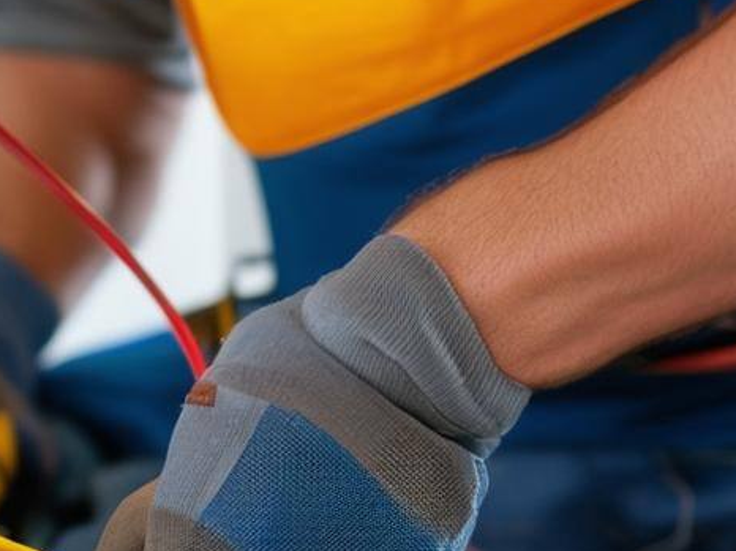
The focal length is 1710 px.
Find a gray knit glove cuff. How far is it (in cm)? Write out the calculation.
Pixel: (414, 343)
Endpoints: (340, 269), (507, 433)
Size in pixels = sqrt((507 - 340)^2 + (433 - 269)^2) = 234 px
Physical size ≈ 8.0 cm
Depth = focal length * physical size / size in pixels = 1710 * 8.0 / 234 = 58.5 cm
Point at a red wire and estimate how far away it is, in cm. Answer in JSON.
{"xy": [3, 133], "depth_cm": 71.4}
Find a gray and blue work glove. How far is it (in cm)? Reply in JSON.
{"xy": [307, 501], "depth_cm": 55.8}
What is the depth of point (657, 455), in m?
0.833
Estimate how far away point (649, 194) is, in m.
0.599
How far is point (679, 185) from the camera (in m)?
0.598
